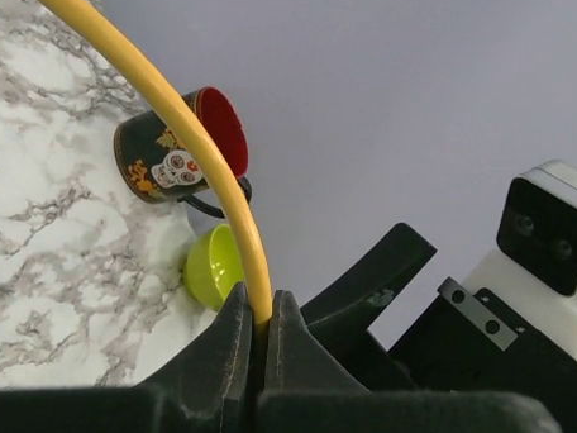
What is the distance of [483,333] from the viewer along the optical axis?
0.663 ft

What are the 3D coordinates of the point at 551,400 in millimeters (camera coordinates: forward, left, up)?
(171, -93, -65)

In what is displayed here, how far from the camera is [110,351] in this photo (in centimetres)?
45.3

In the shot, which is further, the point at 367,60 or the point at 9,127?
the point at 367,60

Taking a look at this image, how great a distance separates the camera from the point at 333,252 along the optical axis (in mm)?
661

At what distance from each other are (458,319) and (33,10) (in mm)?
485

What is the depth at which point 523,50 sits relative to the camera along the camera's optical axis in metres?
0.541

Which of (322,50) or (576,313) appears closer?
(576,313)

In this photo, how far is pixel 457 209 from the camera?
0.608 m

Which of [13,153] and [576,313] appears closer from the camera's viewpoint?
[576,313]

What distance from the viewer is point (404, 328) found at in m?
0.670

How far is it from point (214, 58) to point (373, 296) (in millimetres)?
490

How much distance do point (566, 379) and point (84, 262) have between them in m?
0.403

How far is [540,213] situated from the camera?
19.2 centimetres

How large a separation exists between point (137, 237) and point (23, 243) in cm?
14.7

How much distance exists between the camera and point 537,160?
572 mm

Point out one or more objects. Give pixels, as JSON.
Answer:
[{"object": "green cup", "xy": [215, 266]}, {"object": "skull mug", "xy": [181, 152]}]

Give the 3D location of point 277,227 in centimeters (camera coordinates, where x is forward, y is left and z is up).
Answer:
(66.8, 1.4, -1.5)
